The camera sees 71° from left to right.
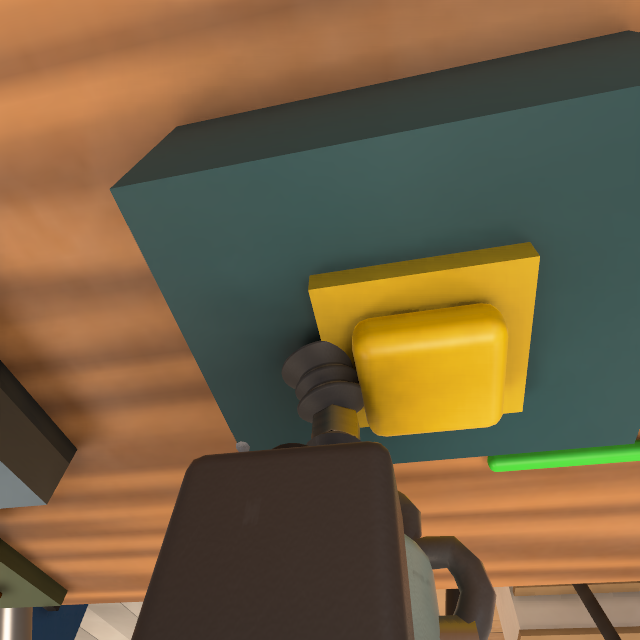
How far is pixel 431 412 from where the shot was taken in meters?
0.119

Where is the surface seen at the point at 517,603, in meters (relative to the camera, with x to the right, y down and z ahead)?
(0.741, 1.063, 1.670)

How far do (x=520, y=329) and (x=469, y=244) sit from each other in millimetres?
28

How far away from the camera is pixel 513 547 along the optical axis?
31.8cm

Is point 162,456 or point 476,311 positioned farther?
point 162,456

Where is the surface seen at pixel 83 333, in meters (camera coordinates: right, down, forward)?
(-0.110, 0.006, 0.208)

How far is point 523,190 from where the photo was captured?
0.103m

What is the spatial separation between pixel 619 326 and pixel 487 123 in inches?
2.86

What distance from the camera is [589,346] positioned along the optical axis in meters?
0.130

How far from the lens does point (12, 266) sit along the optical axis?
18.6 cm

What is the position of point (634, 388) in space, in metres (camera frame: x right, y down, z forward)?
(0.099, 0.022, 0.140)

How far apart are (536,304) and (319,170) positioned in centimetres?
7.0

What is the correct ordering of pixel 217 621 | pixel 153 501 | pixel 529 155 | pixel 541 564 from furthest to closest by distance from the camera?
1. pixel 541 564
2. pixel 153 501
3. pixel 529 155
4. pixel 217 621

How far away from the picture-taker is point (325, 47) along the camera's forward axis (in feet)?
0.439

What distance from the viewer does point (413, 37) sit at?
13.2cm

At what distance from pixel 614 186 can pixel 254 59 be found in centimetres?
10.6

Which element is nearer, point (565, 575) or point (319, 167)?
point (319, 167)

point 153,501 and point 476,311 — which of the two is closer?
point 476,311

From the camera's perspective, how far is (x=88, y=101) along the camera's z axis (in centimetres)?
14.6

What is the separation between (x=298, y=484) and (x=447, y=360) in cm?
5.9

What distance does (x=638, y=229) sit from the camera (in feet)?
0.352

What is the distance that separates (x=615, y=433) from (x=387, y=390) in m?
0.096

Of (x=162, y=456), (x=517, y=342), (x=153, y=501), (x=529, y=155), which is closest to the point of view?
(x=529, y=155)
